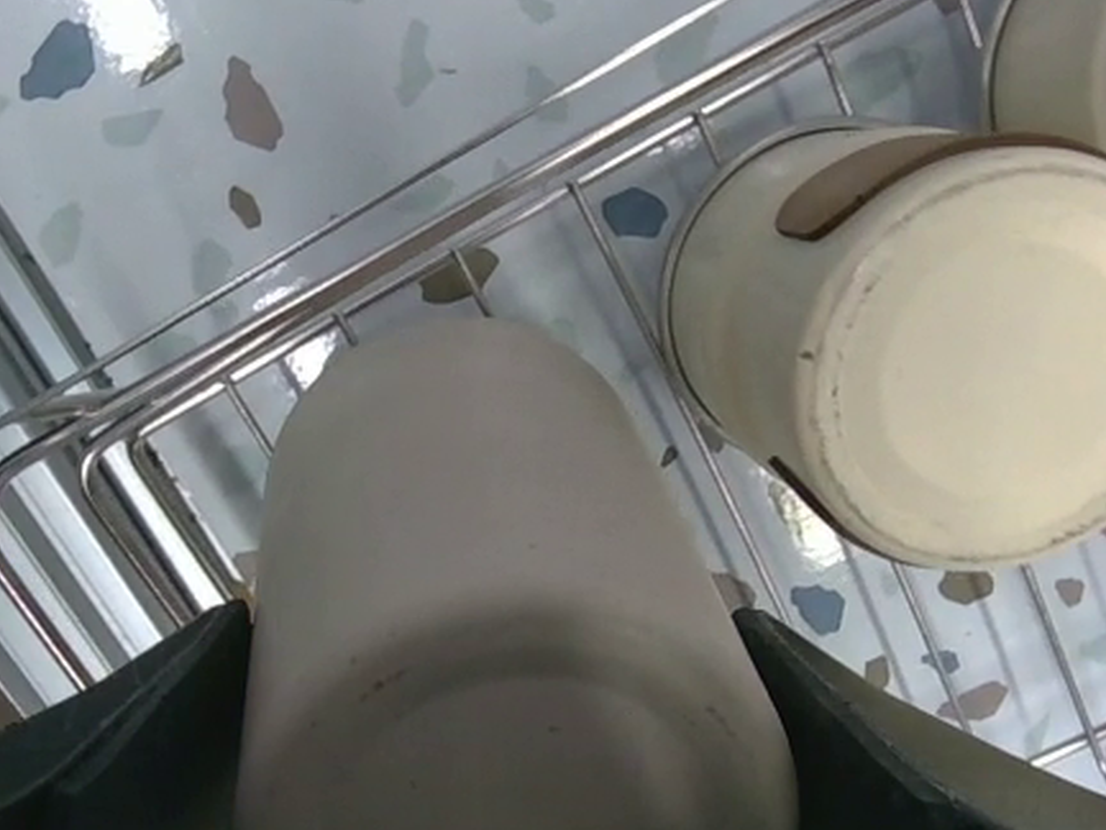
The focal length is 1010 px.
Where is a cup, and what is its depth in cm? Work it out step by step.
Location: (956, 331)
Opposite edges: (920, 565), (954, 133)
Size in the image = sqrt((954 - 920)^2 + (565 - 133)^2) = 433 px
True size: about 6.4 cm
Depth = focal length * true size / size in the image = 1010 * 6.4 / 433 = 14.9 cm
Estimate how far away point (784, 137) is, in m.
0.21
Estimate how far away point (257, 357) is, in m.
0.25
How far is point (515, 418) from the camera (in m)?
0.14
